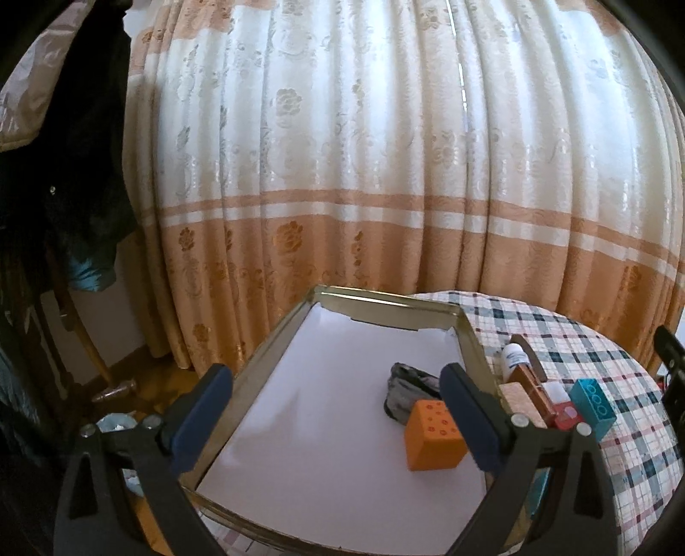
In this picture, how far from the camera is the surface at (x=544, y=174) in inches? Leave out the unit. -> 13.5
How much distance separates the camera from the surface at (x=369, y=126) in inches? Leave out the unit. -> 19.4
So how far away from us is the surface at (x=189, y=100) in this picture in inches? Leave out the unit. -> 22.6
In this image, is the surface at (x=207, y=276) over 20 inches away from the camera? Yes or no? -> Yes.
